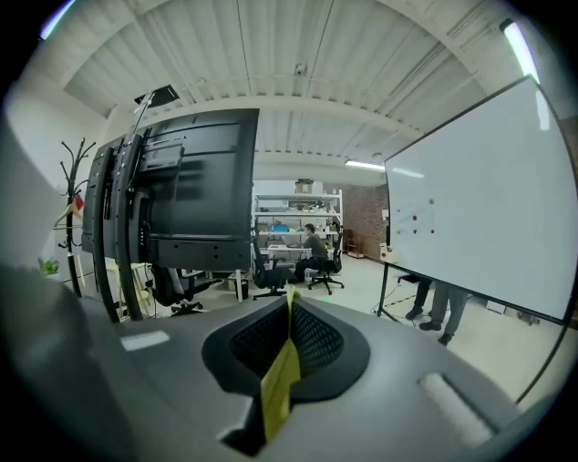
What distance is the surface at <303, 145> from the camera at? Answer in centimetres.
262.2 cm
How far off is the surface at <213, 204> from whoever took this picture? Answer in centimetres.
44.7 cm
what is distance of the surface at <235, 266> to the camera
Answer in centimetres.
45.2 cm
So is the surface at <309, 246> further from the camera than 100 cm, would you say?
Yes
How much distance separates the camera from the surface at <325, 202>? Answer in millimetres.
3228 mm
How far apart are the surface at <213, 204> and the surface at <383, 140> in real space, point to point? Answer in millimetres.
3142 mm
